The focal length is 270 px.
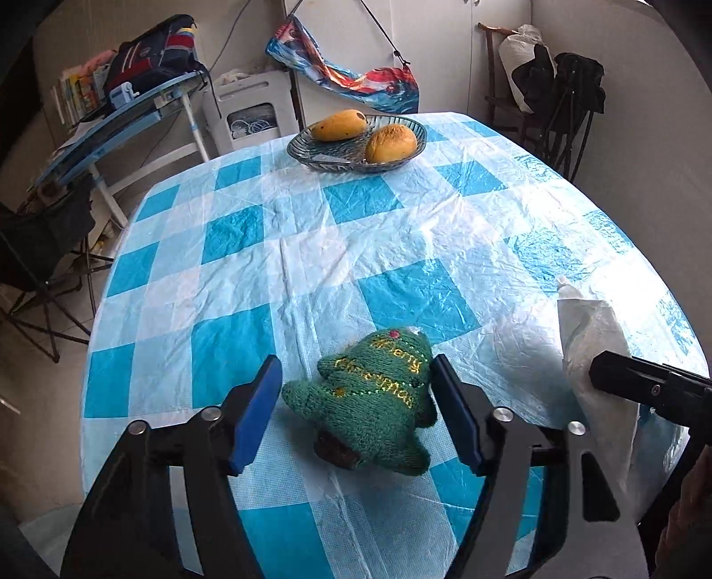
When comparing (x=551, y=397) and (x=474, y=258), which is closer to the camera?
(x=551, y=397)

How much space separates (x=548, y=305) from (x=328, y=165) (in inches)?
8.34

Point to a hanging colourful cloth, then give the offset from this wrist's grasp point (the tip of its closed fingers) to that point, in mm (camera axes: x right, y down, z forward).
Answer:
(352, 76), offset (-8, -847, 684)

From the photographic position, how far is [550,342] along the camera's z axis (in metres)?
0.124

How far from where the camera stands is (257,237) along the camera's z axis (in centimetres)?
19.5

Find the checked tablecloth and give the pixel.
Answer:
(312,232)

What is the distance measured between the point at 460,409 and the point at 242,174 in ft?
0.960

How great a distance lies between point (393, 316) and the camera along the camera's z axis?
0.480 ft

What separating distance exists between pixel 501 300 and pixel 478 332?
2.8 cm

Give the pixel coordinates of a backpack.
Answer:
(151, 58)

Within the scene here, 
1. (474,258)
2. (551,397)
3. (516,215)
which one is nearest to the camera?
(551,397)

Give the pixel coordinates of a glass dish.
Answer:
(307, 156)

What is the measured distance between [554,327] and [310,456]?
14.7 centimetres

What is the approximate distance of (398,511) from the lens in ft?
0.281

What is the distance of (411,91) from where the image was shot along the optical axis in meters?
0.888

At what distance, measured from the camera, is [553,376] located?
0.112 metres

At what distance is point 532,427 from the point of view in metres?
0.063

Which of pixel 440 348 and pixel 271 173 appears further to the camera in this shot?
pixel 271 173

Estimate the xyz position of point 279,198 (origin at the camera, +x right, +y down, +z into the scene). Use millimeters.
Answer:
(-65, -79, 223)

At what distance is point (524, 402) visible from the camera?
0.353 feet

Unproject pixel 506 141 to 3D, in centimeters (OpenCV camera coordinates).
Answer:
(19.7, -19.2, 27.8)
